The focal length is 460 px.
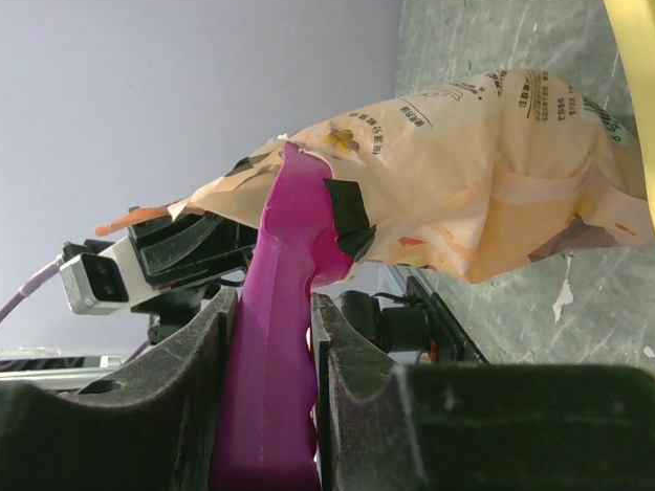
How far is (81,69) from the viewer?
2.407 ft

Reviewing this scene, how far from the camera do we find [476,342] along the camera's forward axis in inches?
20.56

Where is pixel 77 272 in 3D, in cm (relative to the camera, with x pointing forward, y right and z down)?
(32.6, -18.7, 2.0)

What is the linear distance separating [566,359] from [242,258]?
272 millimetres

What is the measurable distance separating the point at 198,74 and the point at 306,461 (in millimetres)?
772

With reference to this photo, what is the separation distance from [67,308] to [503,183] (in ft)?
3.091

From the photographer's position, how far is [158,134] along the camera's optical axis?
784 millimetres

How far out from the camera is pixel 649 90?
143 millimetres

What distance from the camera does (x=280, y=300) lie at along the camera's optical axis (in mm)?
128

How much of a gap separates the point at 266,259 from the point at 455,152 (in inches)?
4.87

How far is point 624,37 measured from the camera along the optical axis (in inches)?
5.73

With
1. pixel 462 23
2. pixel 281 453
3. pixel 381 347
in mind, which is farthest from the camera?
pixel 381 347

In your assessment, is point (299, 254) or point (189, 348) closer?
point (189, 348)

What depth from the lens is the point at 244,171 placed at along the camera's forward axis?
0.279 metres

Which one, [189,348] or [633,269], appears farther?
[633,269]

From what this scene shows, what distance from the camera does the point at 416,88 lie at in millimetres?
681

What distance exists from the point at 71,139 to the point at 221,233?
0.580 meters

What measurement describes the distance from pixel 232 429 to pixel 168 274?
0.291 m

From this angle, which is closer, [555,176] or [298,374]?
[298,374]

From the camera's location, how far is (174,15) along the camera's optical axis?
71.5 cm

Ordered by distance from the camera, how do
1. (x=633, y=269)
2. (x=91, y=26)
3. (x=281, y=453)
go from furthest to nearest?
(x=91, y=26)
(x=633, y=269)
(x=281, y=453)

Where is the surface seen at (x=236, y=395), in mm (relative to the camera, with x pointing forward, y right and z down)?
(99, -20, 33)

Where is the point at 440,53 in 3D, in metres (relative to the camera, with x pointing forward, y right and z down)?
(0.585, 0.143, -0.244)
